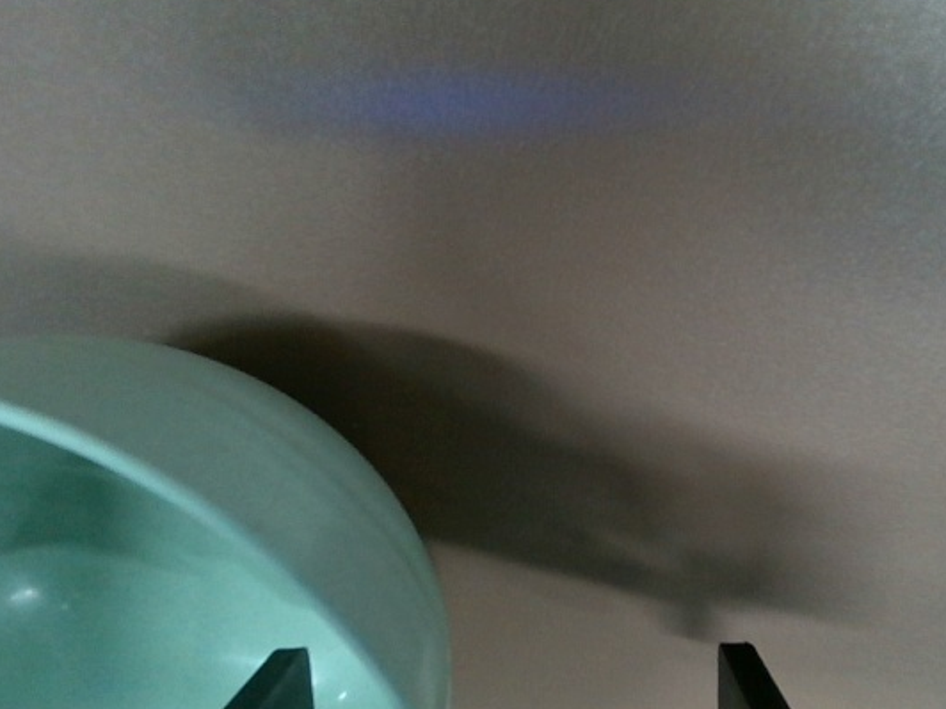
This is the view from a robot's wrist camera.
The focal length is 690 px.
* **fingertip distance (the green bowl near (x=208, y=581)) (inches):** 3.4
